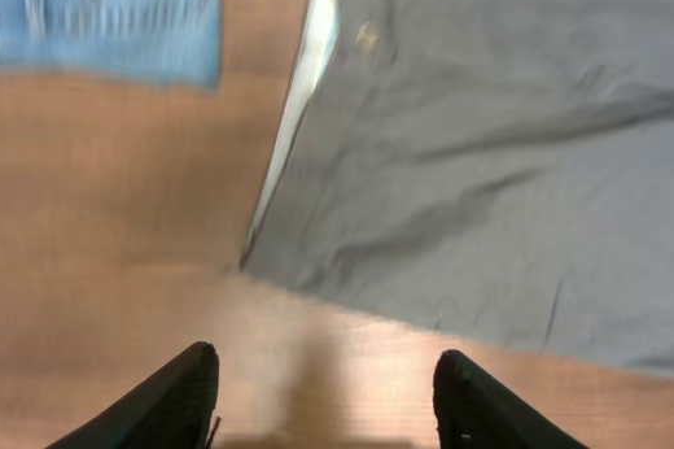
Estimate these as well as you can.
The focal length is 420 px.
Operator: Assuming x increases rightward, does the light-blue cloth at (127, 29) have a smaller x-coordinate than the image's centre pixel?
Robot: Yes.
Operator: Moving sideways, through which edge could the grey cloth at (507, 203) leave the frame only after the longer trip: right or left?
Robot: Left.
Operator: To centre the grey cloth at (507, 203) in a zoomed-in view, which direction should the image itself be dragged, left or right?
Robot: Left.
